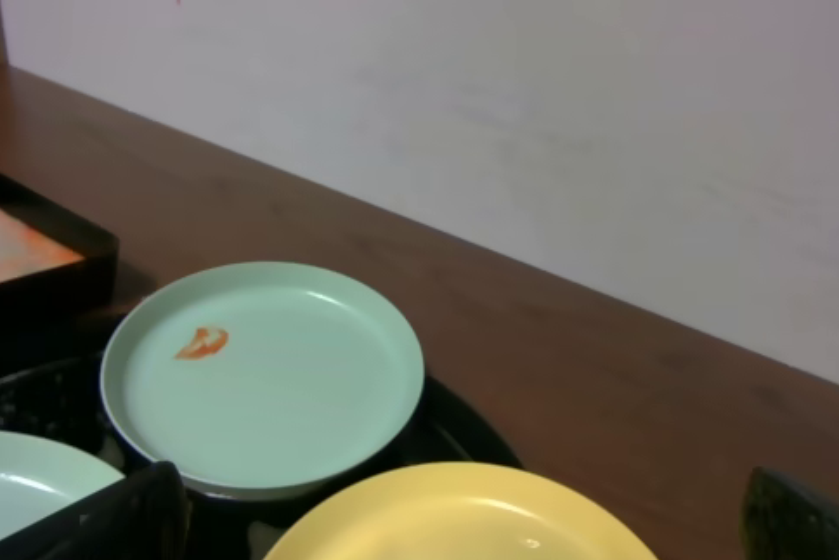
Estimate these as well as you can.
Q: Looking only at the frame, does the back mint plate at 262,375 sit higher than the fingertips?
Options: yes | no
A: yes
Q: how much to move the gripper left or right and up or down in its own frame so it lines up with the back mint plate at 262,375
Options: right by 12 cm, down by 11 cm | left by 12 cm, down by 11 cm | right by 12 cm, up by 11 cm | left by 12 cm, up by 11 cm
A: left by 12 cm, down by 11 cm
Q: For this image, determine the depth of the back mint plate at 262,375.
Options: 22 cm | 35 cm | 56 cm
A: 35 cm
